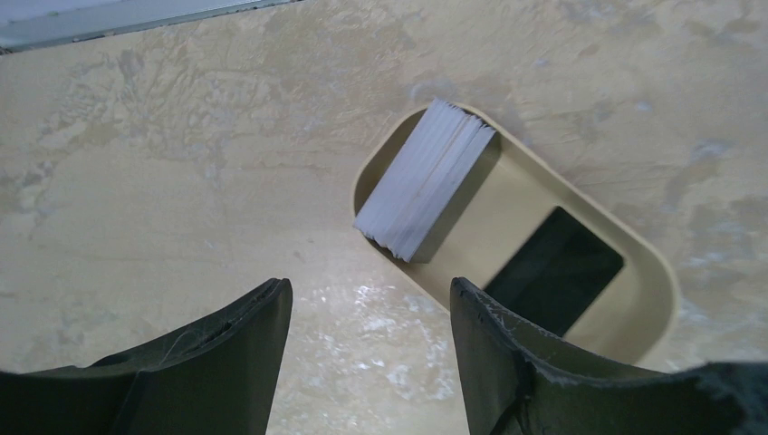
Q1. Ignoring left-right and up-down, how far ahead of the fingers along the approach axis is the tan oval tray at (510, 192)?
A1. Approx. 4.2 inches.

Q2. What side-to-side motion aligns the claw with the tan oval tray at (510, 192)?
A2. Roughly 3.5 inches to the right for the tan oval tray at (510, 192).

